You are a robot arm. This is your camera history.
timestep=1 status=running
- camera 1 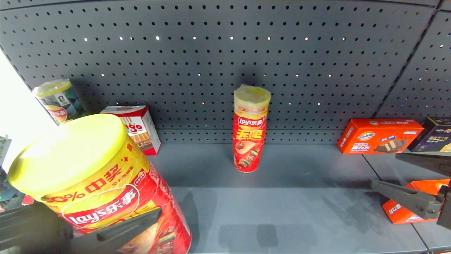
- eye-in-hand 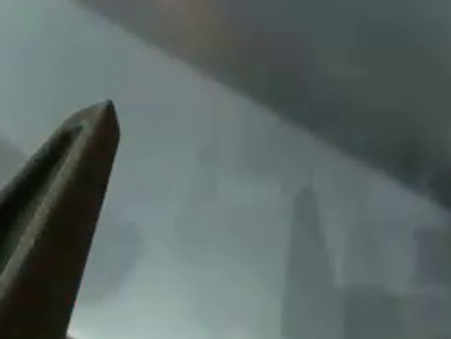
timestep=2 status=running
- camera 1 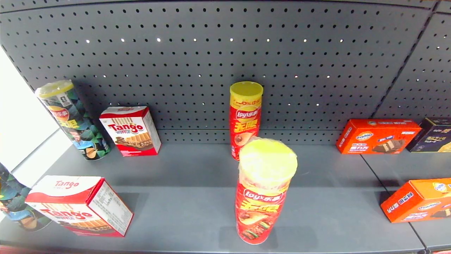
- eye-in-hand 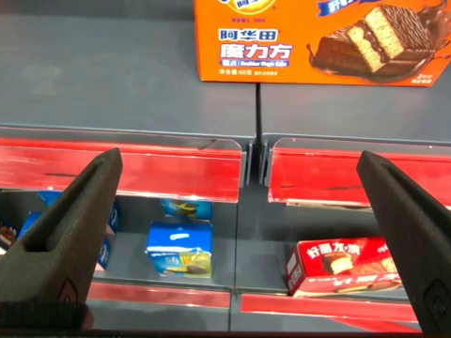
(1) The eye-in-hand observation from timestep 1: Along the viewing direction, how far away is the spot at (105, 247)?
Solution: 11.6in
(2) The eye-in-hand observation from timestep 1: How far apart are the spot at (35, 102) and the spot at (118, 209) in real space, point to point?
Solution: 3.0in
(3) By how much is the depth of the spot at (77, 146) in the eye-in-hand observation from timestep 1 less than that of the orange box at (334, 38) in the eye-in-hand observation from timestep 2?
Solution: 3.9in
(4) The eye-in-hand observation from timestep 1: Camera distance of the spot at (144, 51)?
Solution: 13.2in
